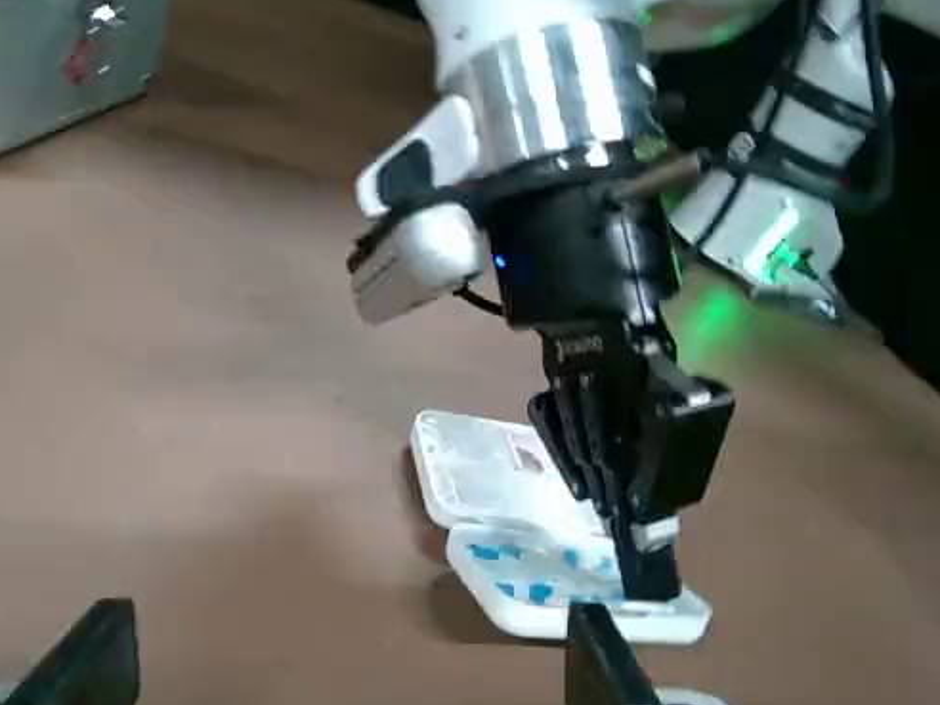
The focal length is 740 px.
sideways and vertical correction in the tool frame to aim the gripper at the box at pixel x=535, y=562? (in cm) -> 7.3 centimeters to the right; 6.7 centimeters down
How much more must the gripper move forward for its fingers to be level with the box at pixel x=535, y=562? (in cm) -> 19.6 centimeters
